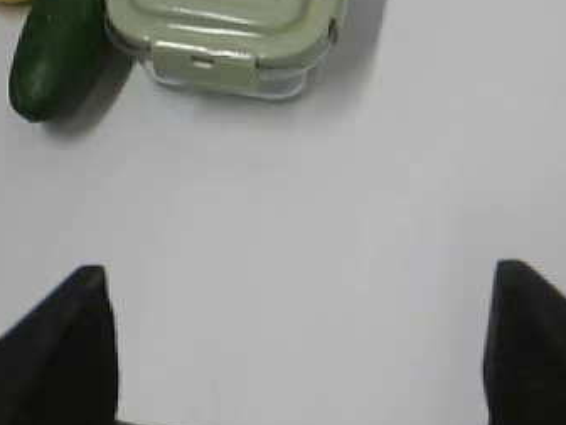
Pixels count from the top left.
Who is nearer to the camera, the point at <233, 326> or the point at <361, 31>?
The point at <233, 326>
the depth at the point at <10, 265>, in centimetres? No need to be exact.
About 37 cm
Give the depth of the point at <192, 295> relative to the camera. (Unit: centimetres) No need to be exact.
About 36 cm
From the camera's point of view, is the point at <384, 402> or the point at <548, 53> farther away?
The point at <548, 53>
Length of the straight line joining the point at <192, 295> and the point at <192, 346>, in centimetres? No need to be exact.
About 2 cm
